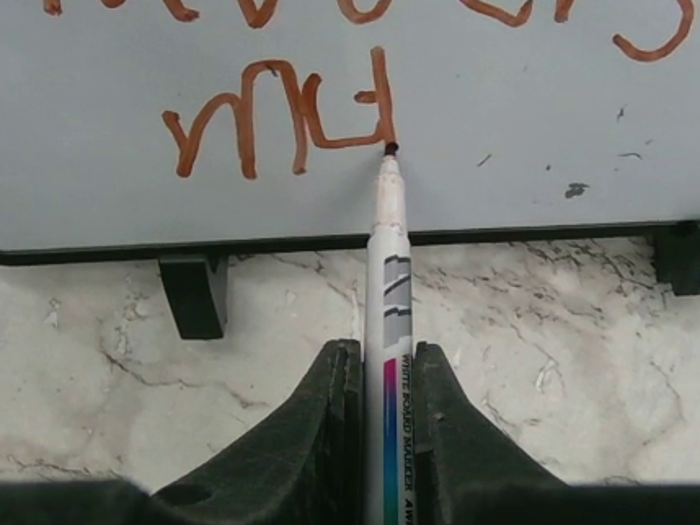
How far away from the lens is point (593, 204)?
0.205 m

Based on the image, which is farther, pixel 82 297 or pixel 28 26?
pixel 82 297

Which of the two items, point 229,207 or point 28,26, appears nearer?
point 28,26

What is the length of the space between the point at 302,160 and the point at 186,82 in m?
0.035

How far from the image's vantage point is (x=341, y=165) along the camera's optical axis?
0.192 m

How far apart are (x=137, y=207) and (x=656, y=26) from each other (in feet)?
0.468

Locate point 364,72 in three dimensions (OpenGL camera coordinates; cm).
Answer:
(0.4, 4.6, -17.2)

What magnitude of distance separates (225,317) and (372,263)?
0.262ft

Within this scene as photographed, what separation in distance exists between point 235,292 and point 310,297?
0.079 feet

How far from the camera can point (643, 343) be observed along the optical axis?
0.778ft

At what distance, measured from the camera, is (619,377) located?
23.5cm

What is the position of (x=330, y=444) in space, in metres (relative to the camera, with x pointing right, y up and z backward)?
(-0.002, -0.023, -0.092)

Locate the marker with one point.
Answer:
(387,240)

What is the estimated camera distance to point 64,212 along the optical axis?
0.200 m

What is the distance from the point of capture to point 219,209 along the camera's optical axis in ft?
0.661

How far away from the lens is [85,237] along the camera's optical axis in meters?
0.207

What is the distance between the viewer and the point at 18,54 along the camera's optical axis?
0.544 feet
